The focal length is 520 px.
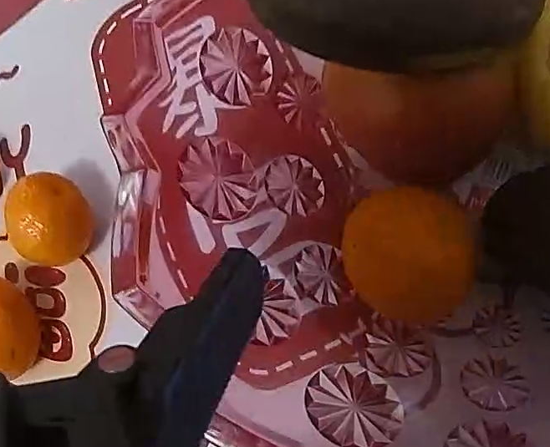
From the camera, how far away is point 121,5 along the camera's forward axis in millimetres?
261

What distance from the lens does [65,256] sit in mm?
206

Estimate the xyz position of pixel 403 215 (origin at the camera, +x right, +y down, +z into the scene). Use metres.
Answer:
(0.038, -0.002, 0.150)

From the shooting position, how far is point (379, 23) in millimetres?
110

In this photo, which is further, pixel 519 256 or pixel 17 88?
pixel 17 88

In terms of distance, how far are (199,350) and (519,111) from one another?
136mm

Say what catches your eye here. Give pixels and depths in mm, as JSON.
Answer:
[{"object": "blackened banana", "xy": [400, 4], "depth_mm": 110}, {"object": "mandarin", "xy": [409, 255], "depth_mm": 146}, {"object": "red apple", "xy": [417, 117], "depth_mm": 149}]

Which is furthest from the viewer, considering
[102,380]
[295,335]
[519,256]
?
[295,335]

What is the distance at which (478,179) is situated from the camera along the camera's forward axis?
0.18 metres

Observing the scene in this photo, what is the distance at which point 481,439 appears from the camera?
0.437 feet

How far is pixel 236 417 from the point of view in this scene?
0.13 m

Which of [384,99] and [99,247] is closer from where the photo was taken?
[384,99]

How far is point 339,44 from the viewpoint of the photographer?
113 millimetres

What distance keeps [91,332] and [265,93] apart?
12.8cm

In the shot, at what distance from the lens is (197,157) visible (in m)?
0.17

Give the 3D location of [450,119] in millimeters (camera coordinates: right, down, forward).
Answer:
(53, -32, 148)

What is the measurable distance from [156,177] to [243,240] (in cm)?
6.2

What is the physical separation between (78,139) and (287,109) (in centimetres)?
11.7
